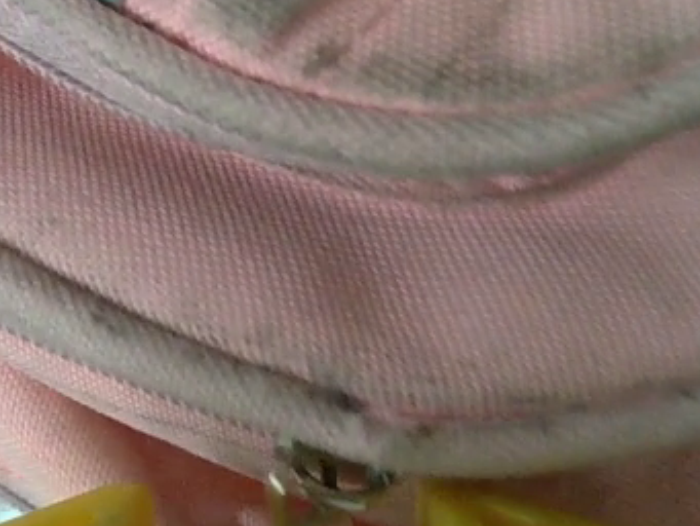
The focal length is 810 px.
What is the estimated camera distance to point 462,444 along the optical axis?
7.7cm

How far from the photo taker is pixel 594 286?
7.8cm

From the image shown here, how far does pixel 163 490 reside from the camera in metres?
0.099

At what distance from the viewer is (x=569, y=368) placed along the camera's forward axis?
0.261ft

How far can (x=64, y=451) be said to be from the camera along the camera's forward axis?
99 millimetres

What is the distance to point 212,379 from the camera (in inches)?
2.89
